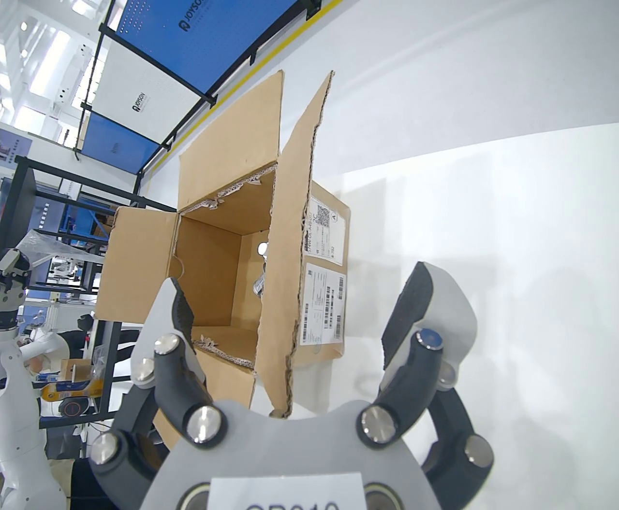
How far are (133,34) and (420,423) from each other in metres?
3.04

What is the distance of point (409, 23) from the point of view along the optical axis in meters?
1.05

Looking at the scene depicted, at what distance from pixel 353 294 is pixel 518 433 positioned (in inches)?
8.78

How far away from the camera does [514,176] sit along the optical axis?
0.25 meters

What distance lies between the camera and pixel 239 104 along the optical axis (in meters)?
0.32

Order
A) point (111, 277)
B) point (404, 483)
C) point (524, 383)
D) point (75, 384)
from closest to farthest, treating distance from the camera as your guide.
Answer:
point (404, 483), point (524, 383), point (111, 277), point (75, 384)

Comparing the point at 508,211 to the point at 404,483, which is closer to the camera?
the point at 404,483

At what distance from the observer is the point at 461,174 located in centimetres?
28.2

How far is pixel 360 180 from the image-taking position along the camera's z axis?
37.1cm

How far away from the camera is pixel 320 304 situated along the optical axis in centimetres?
30.8

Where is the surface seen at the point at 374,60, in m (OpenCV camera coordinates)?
(0.381, -1.044, 1.169)

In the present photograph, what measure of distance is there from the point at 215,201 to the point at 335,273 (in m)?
0.22

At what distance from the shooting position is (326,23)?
1.52 metres

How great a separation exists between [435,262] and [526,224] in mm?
99

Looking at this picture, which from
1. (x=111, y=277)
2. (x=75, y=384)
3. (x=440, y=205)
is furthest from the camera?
(x=75, y=384)

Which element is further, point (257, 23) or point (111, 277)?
point (257, 23)

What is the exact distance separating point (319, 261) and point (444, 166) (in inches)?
8.17

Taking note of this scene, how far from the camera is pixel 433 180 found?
0.982 ft

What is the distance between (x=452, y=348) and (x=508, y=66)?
3.921 feet

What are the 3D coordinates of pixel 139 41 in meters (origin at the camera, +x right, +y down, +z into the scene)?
(-1.442, -1.890, 1.835)

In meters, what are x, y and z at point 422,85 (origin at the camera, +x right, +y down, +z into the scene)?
(0.523, -0.743, 0.956)

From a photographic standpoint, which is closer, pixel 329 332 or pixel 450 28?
pixel 329 332

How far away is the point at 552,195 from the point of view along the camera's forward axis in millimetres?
221
